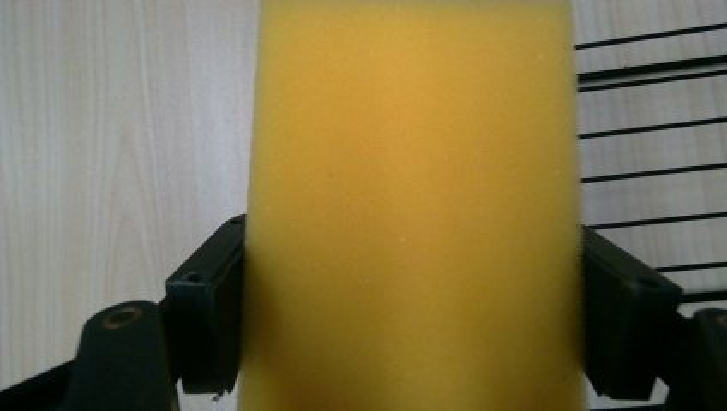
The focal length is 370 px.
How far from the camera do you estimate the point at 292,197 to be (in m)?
0.065

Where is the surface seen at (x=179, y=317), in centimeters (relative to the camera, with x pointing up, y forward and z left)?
(-1.8, 6.0, 3.0)

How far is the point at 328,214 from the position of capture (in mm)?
63

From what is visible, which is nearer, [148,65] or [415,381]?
[415,381]

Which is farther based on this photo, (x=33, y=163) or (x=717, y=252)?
(x=33, y=163)

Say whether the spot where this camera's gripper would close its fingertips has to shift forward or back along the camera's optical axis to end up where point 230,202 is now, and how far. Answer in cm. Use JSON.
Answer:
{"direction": "forward", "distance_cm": 7.2}

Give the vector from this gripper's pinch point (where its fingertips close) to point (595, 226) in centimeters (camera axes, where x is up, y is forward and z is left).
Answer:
(-0.3, 5.8, -9.8)

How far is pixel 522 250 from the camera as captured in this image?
0.063 m

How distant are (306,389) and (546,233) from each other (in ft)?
0.161

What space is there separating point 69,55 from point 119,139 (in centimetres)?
5.7

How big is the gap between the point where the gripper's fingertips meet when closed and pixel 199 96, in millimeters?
138

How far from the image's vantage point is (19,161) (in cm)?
19.5

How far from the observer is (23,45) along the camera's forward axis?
0.203 meters

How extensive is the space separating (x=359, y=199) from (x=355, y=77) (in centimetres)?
2.2

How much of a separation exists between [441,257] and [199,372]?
0.149 ft

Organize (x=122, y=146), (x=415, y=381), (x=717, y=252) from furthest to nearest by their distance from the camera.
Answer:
1. (x=122, y=146)
2. (x=717, y=252)
3. (x=415, y=381)

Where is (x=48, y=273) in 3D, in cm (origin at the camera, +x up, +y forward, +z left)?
(-3.5, 18.8, 15.9)

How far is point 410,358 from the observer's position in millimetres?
61

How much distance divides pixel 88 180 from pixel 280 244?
0.592 ft

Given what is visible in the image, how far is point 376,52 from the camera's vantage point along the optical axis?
0.066m

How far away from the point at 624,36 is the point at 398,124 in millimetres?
178

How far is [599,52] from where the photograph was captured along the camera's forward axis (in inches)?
7.01

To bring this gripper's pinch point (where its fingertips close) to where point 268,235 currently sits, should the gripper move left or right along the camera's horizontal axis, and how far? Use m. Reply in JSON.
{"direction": "left", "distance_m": 0.026}

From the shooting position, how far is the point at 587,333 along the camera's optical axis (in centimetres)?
7.0

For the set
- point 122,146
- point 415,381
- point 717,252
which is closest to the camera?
point 415,381

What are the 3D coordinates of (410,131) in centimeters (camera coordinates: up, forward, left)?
(1.3, 6.4, -0.8)
